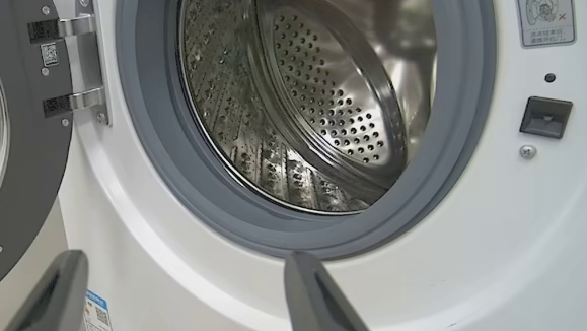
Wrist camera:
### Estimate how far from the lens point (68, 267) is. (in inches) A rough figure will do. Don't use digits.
four inches

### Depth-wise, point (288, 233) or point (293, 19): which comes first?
point (288, 233)

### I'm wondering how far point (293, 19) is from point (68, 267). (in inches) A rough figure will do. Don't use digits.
thirty-one inches

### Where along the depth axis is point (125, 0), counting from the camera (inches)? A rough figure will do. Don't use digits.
nineteen inches

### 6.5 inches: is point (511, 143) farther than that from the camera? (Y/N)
Y

